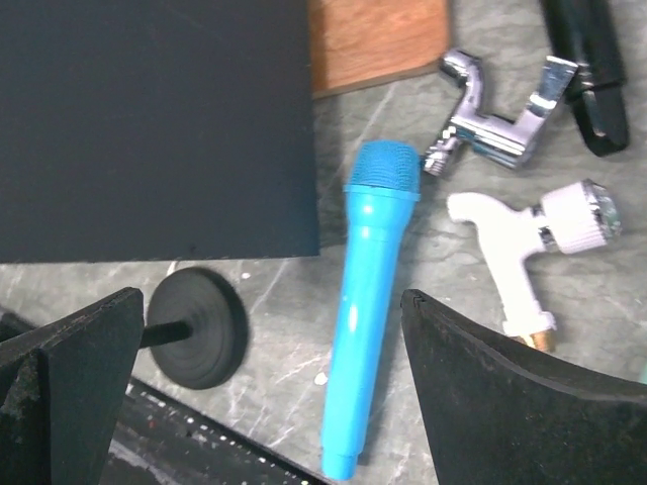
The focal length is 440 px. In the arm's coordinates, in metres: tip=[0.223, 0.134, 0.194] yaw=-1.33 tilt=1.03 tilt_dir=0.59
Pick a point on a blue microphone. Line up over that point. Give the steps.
Blue microphone: pixel (381, 191)
Spot straight below the gripper: (412, 282)
Error right in the image ≈ -0.005 m
Error up in the image ≈ 0.058 m
Image right, in the arm's axes = (cos(yaw), sin(yaw)) = (cos(-1.33), sin(-1.33)) = (0.238, -0.971)
Image up, in the arm's axes = (-sin(yaw), cos(yaw)) = (0.971, 0.238)
Move = error right × image right + error up × image up = -0.005 × (0.238, -0.971) + 0.058 × (0.971, 0.238) = (0.055, 0.019) m
New position = tip + move = (0.223, 0.134) + (0.055, 0.019) = (0.278, 0.153) m
Length of the move = √(0.055² + 0.019²) = 0.058 m
Lined up before the move (within 0.02 m)? 0.058 ≥ 0.02, so no
